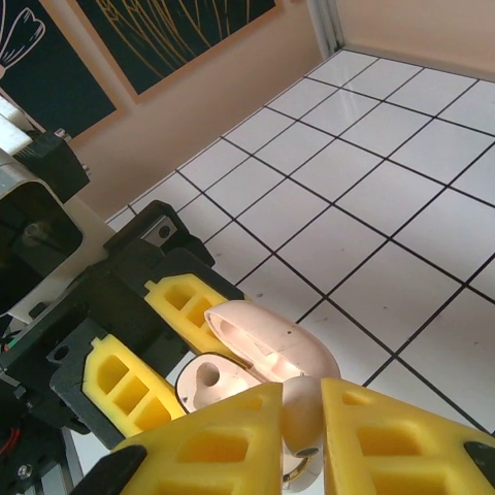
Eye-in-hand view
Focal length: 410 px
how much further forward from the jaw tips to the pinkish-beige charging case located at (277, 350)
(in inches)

0.9

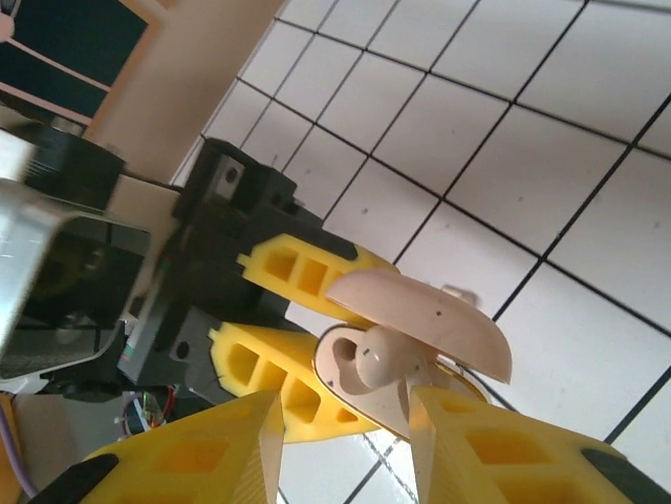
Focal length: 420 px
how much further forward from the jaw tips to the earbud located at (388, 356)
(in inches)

0.6

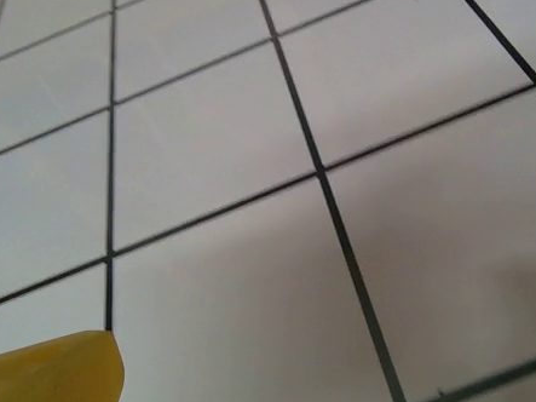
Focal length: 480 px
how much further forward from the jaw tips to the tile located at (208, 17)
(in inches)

9.4

